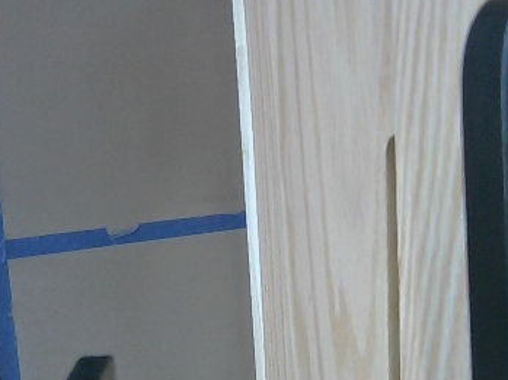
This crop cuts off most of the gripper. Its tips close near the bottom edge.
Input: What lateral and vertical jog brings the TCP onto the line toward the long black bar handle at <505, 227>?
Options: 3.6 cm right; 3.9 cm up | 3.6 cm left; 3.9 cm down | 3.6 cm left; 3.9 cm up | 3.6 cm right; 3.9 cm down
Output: 3.6 cm right; 3.9 cm up
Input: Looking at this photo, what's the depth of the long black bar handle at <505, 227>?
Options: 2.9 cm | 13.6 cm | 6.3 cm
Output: 13.6 cm
